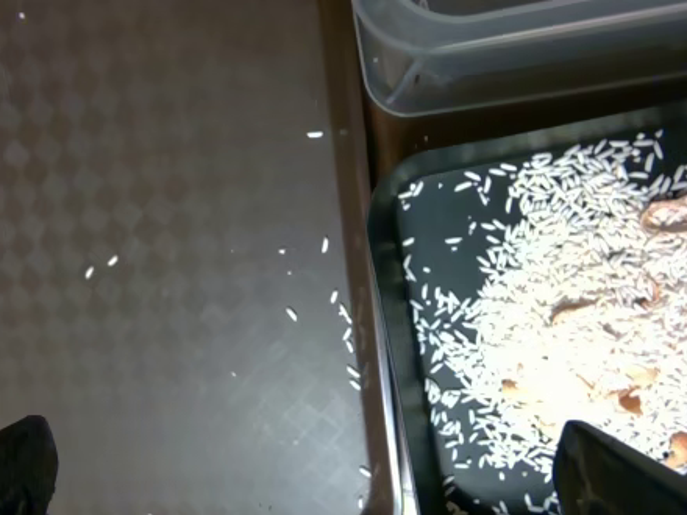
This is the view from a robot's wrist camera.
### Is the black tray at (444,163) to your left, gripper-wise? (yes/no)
No.

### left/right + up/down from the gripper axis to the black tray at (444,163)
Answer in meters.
0.058 meters right; 0.029 meters up.

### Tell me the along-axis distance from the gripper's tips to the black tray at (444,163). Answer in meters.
0.134 meters.

